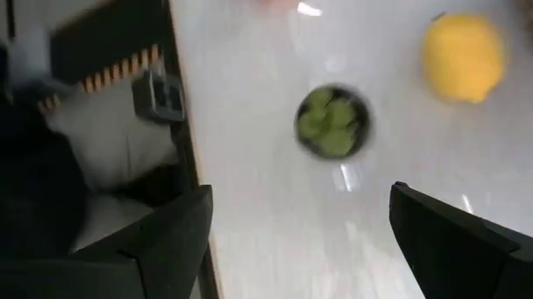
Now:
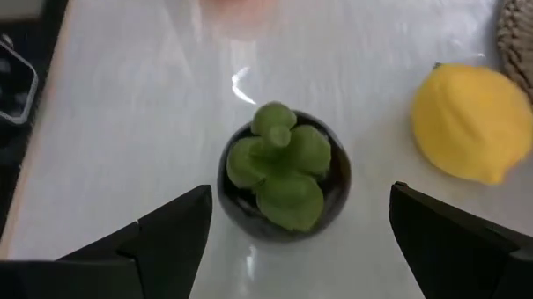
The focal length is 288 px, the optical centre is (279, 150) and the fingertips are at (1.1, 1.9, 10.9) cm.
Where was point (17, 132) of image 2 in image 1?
[182, 126]
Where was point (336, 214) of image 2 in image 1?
[363, 141]
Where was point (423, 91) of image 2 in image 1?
[426, 41]
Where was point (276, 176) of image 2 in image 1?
[322, 131]
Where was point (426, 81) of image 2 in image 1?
[428, 32]
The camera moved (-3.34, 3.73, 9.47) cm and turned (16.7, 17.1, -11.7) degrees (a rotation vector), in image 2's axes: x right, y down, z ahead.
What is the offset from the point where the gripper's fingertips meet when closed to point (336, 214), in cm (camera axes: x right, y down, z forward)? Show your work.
Same point in image 1: (363, 141)
Lens distortion: small
Corrected for the turn = (363, 141) rotated by (-16.7, -17.1, 11.7) degrees = (268, 234)
Disparity in x = 268 - 336 = -68 px
Pixels from centre = 268 - 279 = -11 px
Depth = (focal length · move right - pixels from centre · move ahead) / disparity = (288 · (-3.34) - (-11) · 9.47) / (-68) = (-961.92 - (-104.17)) / (-68) = -857.75 / (-68) = 12.6 cm
Right of the camera = (x - centre x) · depth / focal length = (336 - 279) · 12.6 / 288 = 2.5 cm
Down from the camera = (y - centre y) · depth / focal length = (214 - 150) · 12.6 / 288 = 2.8 cm
Offset = (right, down, depth) - fingertips = (2.5, 2.8, 12.6) - (1.1, 1.9, 10.9) = (1.4, 0.9, 1.7) cm
Between the fingers? maybe
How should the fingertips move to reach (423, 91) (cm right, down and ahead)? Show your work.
Same point in image 1: (426, 41)
Lens distortion: small
Corrected for the turn = (426, 41) rotated by (-16.7, -17.1, 11.7) degrees = (333, 155)
Disparity in x = 333 - 423 = -90 px
Pixels from centre = 333 - 279 = 54 px
Depth = (focal length · move right - pixels from centre · move ahead) / disparity = (288 · (-3.34) - 54 · 9.47) / (-90) = (-961.92 - 511.38) / (-90) = -1473.3 / (-90) = 16.4 cm
Right of the camera = (x - centre x) · depth / focal length = (423 - 279) · 16.4 / 288 = 8.2 cm
Down from the camera = (y - centre y) · depth / focal length = (91 - 150) · 16.4 / 288 = -3.4 cm
Offset = (right, down, depth) - fingertips = (8.2, -3.4, 16.4) - (1.1, 1.9, 10.9) = (7.1, -5.3, 5.5) cm
Between the fingers? no
